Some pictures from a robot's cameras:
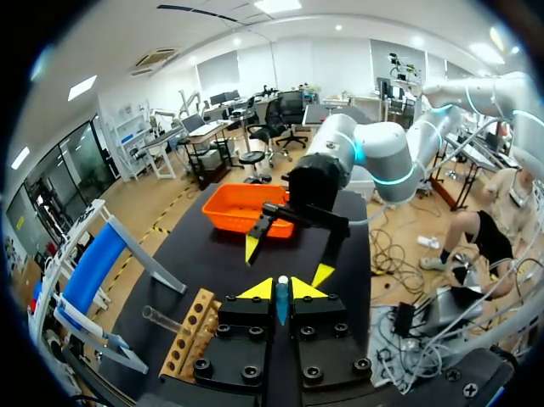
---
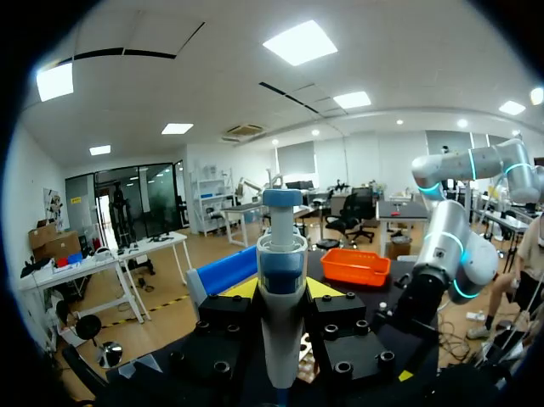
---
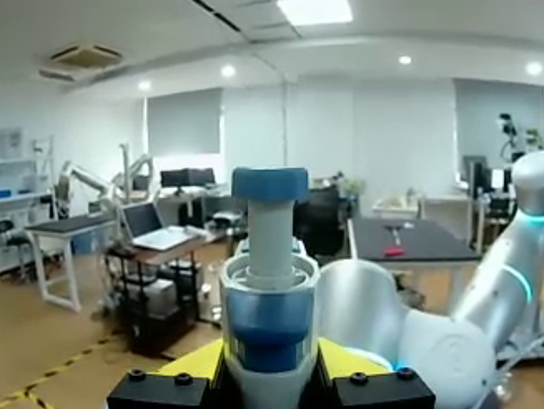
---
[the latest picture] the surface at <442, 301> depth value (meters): 2.8
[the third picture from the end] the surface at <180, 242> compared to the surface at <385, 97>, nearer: surface at <180, 242>
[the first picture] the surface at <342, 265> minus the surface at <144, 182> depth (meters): -2.6
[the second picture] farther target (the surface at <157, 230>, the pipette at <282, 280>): surface at <157, 230>
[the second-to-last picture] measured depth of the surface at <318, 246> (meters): 2.2
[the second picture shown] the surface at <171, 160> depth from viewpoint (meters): 5.1
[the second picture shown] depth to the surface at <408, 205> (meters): 2.1
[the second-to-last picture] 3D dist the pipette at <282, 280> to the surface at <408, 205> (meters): 2.7
